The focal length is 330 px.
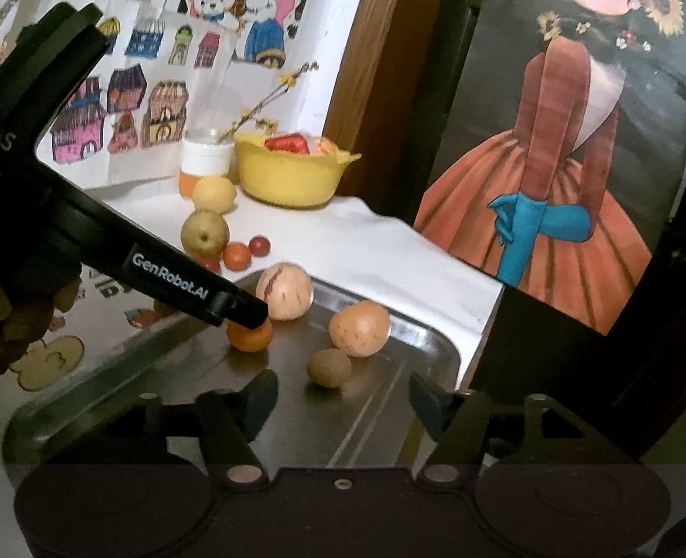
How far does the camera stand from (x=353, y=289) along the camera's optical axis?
358mm

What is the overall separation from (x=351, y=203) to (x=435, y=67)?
42.3cm

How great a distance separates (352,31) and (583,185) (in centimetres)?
59.5

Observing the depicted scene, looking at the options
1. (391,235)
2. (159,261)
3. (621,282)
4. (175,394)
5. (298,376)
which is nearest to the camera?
(159,261)

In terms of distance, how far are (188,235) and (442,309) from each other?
28.6 cm

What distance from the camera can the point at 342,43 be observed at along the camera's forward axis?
56.2 centimetres

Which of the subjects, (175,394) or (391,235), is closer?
(175,394)

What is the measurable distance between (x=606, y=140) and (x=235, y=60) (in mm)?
771

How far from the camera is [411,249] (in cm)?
51.8

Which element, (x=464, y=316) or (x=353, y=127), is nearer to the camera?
(x=464, y=316)

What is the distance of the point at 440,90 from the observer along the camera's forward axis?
0.689 metres

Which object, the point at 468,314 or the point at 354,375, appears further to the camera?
the point at 468,314

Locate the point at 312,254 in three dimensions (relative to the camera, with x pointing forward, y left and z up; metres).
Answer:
(0.415, 0.037, 0.031)

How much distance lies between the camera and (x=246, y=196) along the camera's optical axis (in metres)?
0.543

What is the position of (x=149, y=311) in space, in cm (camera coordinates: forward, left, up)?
(24.4, 16.0, -2.5)

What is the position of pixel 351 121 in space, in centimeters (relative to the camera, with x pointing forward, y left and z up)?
(60.7, -1.6, 30.8)

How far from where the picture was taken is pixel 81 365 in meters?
0.174

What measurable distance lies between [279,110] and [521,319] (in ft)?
2.443

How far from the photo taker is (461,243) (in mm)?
793

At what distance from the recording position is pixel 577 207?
2.034 ft

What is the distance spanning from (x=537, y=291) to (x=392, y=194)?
441 mm

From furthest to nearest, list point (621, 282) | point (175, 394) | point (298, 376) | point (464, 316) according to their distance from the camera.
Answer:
point (621, 282) → point (464, 316) → point (298, 376) → point (175, 394)

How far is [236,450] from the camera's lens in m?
0.061
